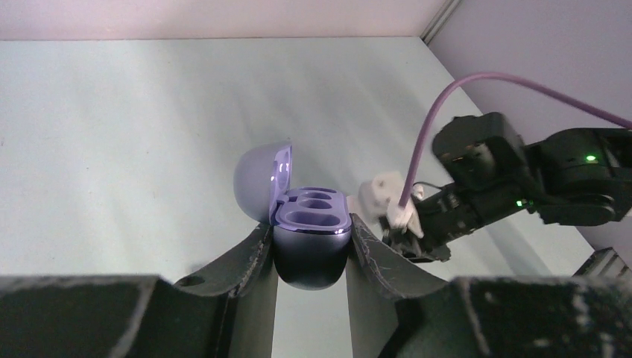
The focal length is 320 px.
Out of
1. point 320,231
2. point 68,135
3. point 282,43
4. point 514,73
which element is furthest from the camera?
point 514,73

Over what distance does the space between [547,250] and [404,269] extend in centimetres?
74.3

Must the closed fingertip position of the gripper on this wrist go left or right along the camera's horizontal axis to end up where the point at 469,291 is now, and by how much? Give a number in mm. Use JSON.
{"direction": "right", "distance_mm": 19}

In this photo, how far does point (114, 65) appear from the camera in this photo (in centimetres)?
48.7

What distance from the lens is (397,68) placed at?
2.617 ft

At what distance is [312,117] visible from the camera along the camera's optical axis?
1.949 ft

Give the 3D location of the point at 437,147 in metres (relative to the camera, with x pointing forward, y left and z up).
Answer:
(0.315, -0.117, 0.032)

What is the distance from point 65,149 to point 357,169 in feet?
1.385

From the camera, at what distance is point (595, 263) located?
699 mm

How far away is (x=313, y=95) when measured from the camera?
62.6 cm

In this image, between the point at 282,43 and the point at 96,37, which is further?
the point at 282,43

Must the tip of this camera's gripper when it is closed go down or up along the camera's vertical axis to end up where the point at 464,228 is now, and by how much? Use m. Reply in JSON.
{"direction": "down", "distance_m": 0.034}

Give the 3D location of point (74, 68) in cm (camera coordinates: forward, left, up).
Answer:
(45.9, 35.3, 16.1)

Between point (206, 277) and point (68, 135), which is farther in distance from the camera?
point (68, 135)

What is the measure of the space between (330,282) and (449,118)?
746mm

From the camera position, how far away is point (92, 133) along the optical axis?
42.0 centimetres

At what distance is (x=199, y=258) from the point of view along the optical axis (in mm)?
392

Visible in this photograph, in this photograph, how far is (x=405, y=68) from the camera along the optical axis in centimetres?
81.3

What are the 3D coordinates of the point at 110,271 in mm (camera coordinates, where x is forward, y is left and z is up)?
(350, 229, -101)

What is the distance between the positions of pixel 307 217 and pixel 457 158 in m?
0.224

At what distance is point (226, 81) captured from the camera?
1.830ft

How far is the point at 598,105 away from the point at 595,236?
1.026 feet

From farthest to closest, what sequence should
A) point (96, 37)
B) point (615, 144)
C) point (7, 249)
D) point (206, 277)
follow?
point (96, 37)
point (7, 249)
point (615, 144)
point (206, 277)

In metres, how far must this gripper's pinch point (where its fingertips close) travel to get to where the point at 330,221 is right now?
0.035

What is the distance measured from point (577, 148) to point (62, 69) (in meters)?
0.632

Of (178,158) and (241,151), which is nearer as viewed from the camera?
(178,158)

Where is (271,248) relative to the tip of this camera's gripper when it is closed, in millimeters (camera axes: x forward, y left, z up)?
(-36, 15, -5)
